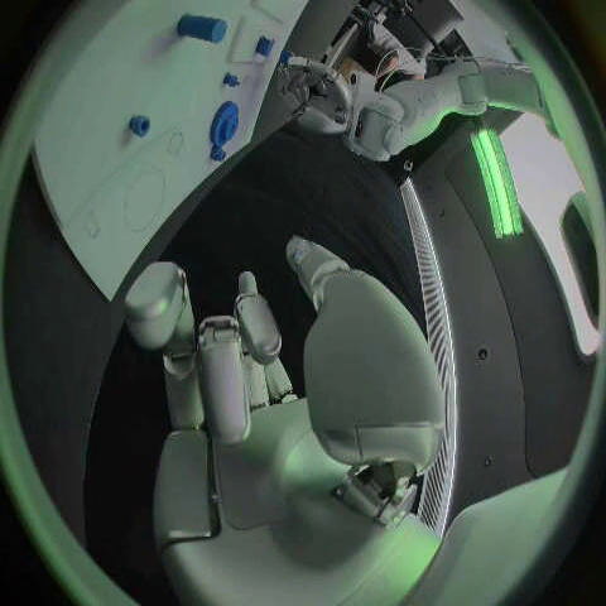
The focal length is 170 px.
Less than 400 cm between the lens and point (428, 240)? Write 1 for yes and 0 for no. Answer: 1
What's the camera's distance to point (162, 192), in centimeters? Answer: 15.3
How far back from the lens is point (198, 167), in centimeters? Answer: 20.4
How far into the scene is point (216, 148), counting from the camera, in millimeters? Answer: 207
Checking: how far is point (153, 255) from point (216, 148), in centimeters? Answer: 16.8
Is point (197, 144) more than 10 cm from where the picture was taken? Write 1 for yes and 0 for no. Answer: 1
